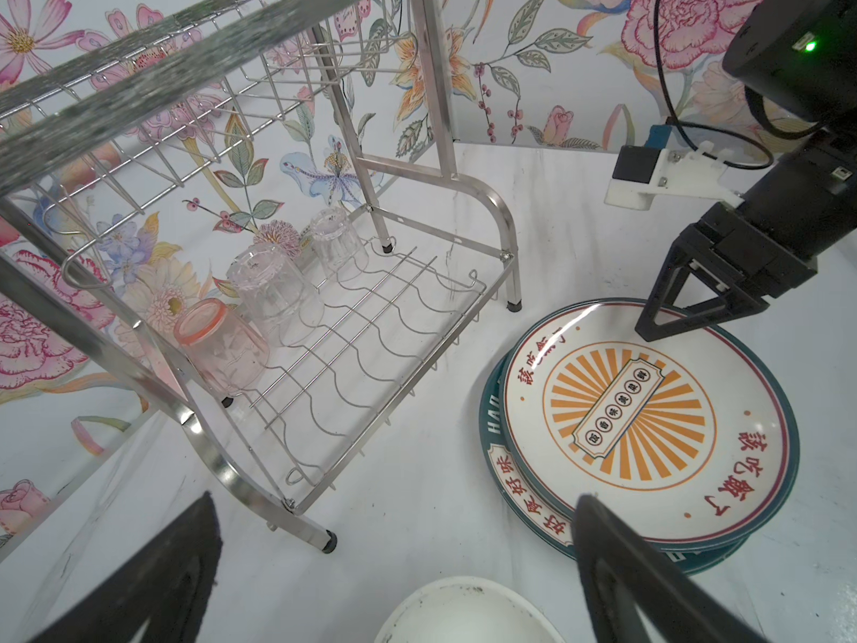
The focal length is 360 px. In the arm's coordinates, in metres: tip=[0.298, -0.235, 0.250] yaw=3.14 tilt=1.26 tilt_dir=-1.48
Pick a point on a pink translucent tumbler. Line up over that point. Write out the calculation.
Pink translucent tumbler: pixel (224, 346)
Where the gripper would land: (471, 617)
Error right in the image ≈ -0.217 m
Error up in the image ≈ 0.213 m
Image right, in the arm's axes = (cos(yaw), sin(yaw)) = (cos(3.14), sin(3.14)) = (-1.000, 0.002)
Image up, in the arm's axes = (-sin(yaw), cos(yaw)) = (-0.002, -1.000)
Move = error right × image right + error up × image up = -0.217 × (-1.000, 0.002) + 0.213 × (-0.002, -1.000) = (0.217, -0.213) m
New position = tip + move = (0.298, -0.235) + (0.217, -0.213) = (0.515, -0.448) m
Length of the move = √(0.217² + (-0.213)²) = 0.304 m
Lined up to begin with (within 0.02 m)? 0.304 ≥ 0.02, so no
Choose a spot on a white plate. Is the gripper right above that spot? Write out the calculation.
White plate: pixel (660, 425)
Where the gripper would land: (471, 617)
Error right in the image ≈ 0.164 m
Error up in the image ≈ 0.113 m
Image right, in the arm's axes = (cos(yaw), sin(yaw)) = (cos(3.14), sin(3.14)) = (-1.000, 0.002)
Image up, in the arm's axes = (-sin(yaw), cos(yaw)) = (-0.002, -1.000)
Move = error right × image right + error up × image up = 0.164 × (-1.000, 0.002) + 0.113 × (-0.002, -1.000) = (-0.164, -0.113) m
New position = tip + move = (0.298, -0.235) + (-0.164, -0.113) = (0.134, -0.348) m
Length of the move = √((-0.164)² + (-0.113)²) = 0.199 m
Lined up (within 0.02 m)? 0.199 ≥ 0.02, so no
